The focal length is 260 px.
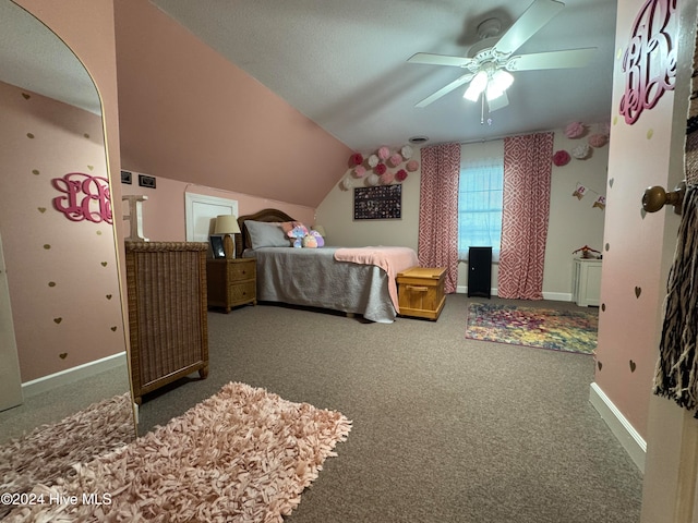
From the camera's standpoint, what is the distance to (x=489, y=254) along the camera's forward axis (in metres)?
3.79

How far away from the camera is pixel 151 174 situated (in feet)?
9.06

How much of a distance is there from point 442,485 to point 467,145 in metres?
4.25

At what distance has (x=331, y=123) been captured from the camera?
340cm

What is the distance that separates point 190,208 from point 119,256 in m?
2.35

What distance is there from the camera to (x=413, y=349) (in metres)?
1.94

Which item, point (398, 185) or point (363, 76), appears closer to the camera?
point (363, 76)

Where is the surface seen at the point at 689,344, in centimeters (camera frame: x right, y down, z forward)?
(48, 12, 37)

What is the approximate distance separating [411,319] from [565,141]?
3.26 meters

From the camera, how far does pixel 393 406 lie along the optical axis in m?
1.27

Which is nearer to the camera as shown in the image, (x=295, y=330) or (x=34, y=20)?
(x=34, y=20)

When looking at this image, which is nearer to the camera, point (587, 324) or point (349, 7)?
point (349, 7)

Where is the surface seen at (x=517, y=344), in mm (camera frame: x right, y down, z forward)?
(1278, 633, 2010)

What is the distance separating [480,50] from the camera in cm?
181

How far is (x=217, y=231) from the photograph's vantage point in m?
3.18

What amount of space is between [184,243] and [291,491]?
119cm

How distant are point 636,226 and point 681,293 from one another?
0.89 m

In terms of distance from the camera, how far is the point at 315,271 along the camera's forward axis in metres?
2.98

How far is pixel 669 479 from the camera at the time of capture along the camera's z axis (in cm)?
42

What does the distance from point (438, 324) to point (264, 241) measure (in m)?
2.46

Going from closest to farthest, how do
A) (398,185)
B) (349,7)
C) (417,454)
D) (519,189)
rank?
1. (417,454)
2. (349,7)
3. (519,189)
4. (398,185)

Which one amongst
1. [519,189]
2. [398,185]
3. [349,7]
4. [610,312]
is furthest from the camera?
[398,185]

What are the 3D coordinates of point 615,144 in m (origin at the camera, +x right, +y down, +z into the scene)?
(1.22, -0.54, 1.22)
